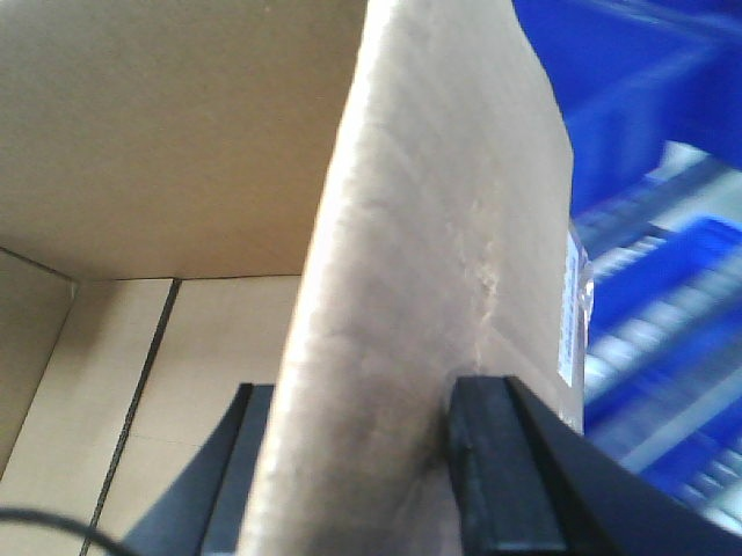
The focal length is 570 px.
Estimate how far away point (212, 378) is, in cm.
37.0
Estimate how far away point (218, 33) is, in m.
0.203
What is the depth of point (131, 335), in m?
0.416
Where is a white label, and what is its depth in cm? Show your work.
Location: (568, 344)
Edge pixels: (566, 382), (574, 241)
Size in pixels = √((574 − 566)² + (382 − 241)²) = 141 px
True size ≈ 5.4 cm
Depth = focal length × true size ÷ size in pixels = 570 × 5.4 ÷ 141 = 21.8 cm
